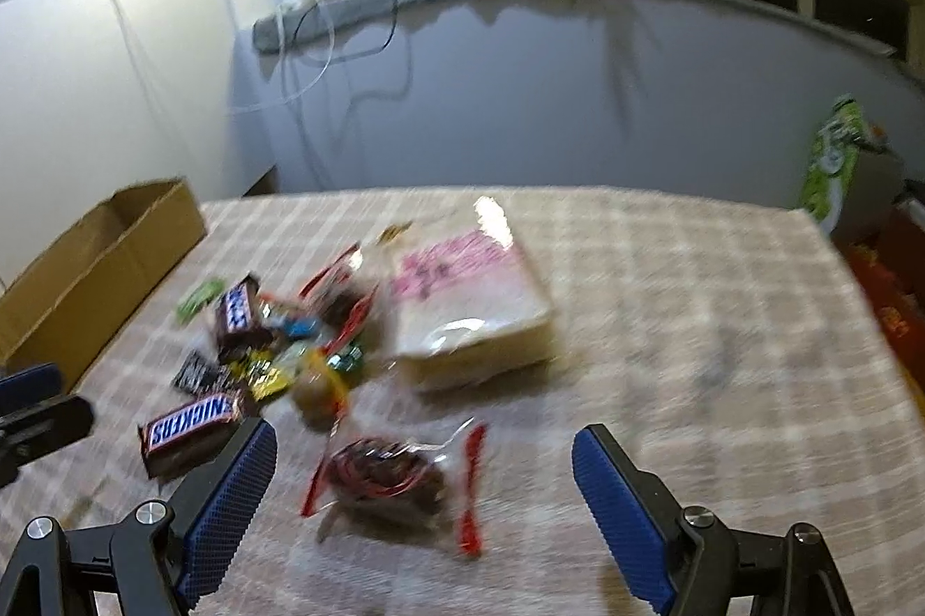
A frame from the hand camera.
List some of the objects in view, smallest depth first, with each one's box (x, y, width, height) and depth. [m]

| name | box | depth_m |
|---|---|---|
| red clear candy packet | [301, 412, 187, 145] | 0.153 |
| Snickers bar | [138, 390, 120, 88] | 0.194 |
| square plastic-wrapped package | [384, 197, 170, 193] | 0.216 |
| yellow wrapped candy | [227, 350, 66, 53] | 0.237 |
| green wrapped candy | [326, 341, 39, 44] | 0.238 |
| black candy wrapper | [172, 350, 69, 48] | 0.242 |
| Snickers bar | [214, 275, 59, 88] | 0.249 |
| green wrapped candy | [176, 278, 51, 47] | 0.319 |

